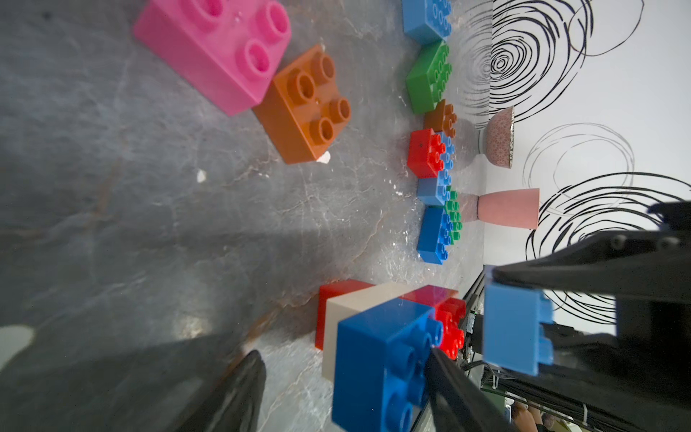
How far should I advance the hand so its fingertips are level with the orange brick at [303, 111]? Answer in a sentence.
The gripper's remaining advance to be level with the orange brick at [303, 111] is 0.04m.
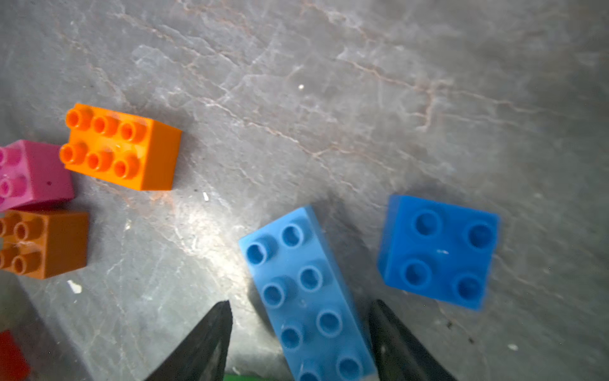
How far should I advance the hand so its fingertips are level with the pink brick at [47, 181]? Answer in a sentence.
The gripper's remaining advance to be level with the pink brick at [47, 181] is 0.05m.
